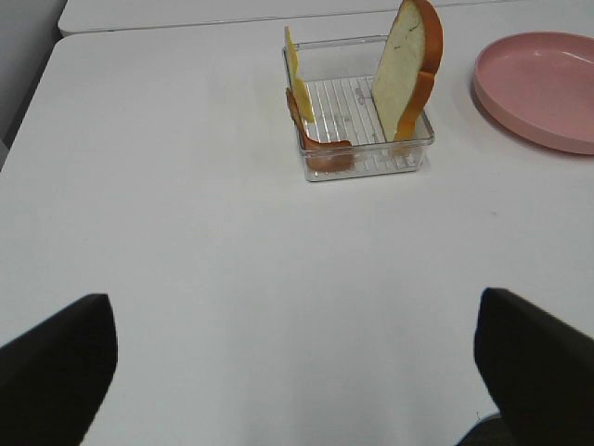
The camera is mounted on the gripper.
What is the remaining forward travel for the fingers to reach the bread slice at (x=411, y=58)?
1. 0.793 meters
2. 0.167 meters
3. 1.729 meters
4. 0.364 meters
4
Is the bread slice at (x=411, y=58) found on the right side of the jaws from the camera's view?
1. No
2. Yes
2
